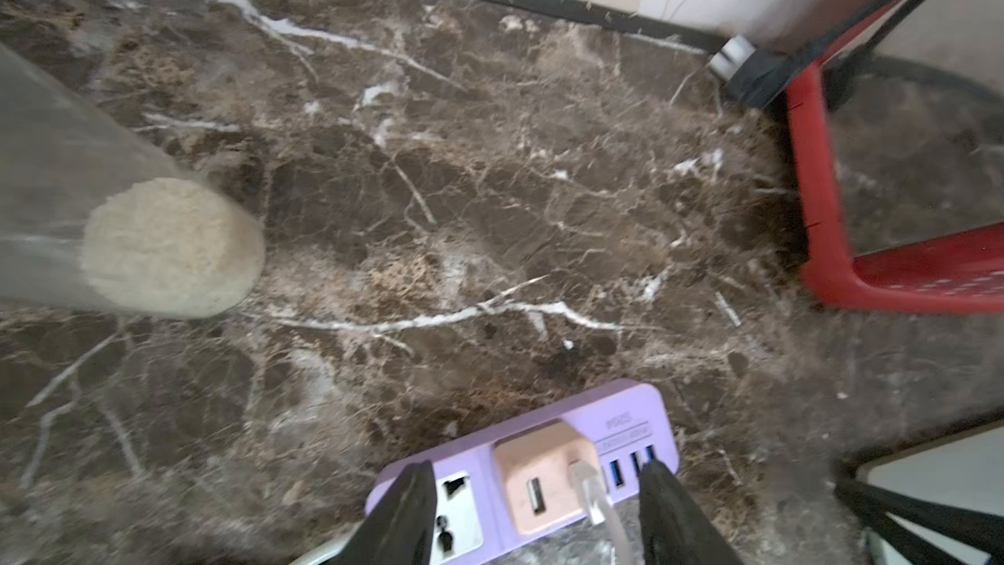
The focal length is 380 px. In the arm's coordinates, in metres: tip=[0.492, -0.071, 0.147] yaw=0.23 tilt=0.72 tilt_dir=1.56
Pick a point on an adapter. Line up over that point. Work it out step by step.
Adapter: at (544, 482)
Where the gripper would land: (485, 413)
Gap right in the image ≈ 0.016 m
Gap up in the image ≈ -0.015 m
Image right, in the arm's axes = (cos(yaw), sin(yaw)) = (cos(0.23), sin(0.23)) = (0.974, 0.228)
Image up, in the arm's axes = (-sin(yaw), cos(yaw)) = (-0.228, 0.974)
Move = gap right × image right + gap up × image up = 0.016 × (0.974, 0.228) + (-0.015) × (-0.228, 0.974) = (0.019, -0.011) m
New position = tip + move = (0.492, -0.071) + (0.019, -0.011) = (0.511, -0.082) m
Distance to move = √(0.019² + (-0.011)²) = 0.022 m
Lined up before the move (within 0.02 m)? 0.022 ≥ 0.02, so no
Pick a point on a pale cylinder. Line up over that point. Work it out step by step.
Pale cylinder: at (165, 246)
Where the gripper would land: (485, 413)
Gap right in the image ≈ -0.129 m
Gap up in the image ≈ 0.067 m
Image right, in the arm's axes = (cos(yaw), sin(yaw)) = (cos(0.23), sin(0.23)) = (0.974, 0.228)
Image up, in the arm's axes = (-sin(yaw), cos(yaw)) = (-0.228, 0.974)
Move = gap right × image right + gap up × image up = -0.129 × (0.974, 0.228) + 0.067 × (-0.228, 0.974) = (-0.141, 0.036) m
New position = tip + move = (0.492, -0.071) + (-0.141, 0.036) = (0.351, -0.035) m
Distance to move = √((-0.141)² + 0.036²) = 0.146 m
Lined up before the move (within 0.02 m)? 0.146 ≥ 0.02, so no
